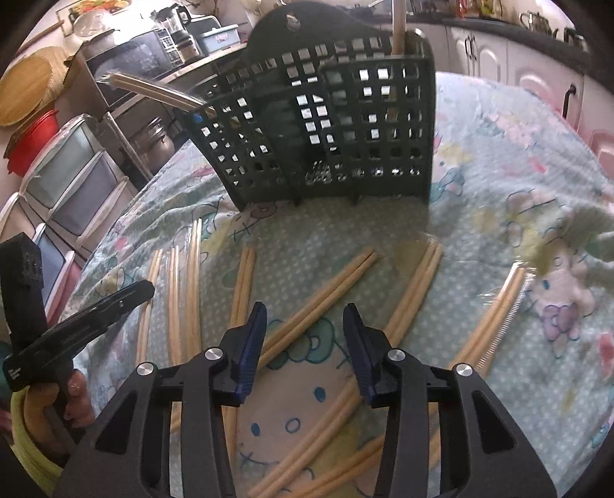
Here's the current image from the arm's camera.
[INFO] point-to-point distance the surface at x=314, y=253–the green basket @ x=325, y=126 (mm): 85
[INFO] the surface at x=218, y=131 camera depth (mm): 150
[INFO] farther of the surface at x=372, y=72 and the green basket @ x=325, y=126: green basket @ x=325, y=126
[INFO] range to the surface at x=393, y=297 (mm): 126
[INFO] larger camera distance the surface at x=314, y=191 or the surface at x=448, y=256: surface at x=314, y=191
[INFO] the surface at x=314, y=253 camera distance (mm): 159
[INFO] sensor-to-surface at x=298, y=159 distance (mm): 164
